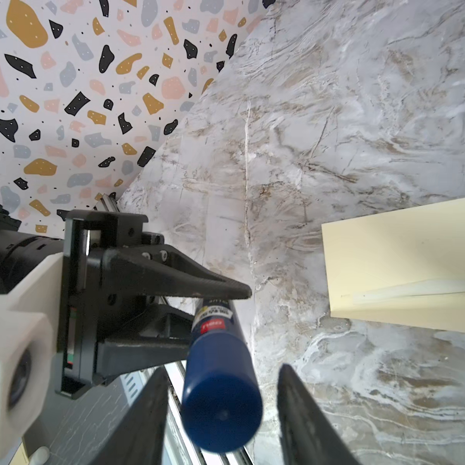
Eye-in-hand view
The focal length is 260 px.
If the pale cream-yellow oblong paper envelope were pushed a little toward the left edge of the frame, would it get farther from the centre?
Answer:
no
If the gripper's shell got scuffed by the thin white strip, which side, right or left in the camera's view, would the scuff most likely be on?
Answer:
right
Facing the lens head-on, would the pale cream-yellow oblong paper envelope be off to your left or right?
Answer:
left
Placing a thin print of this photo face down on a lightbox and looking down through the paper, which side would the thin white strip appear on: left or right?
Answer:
left
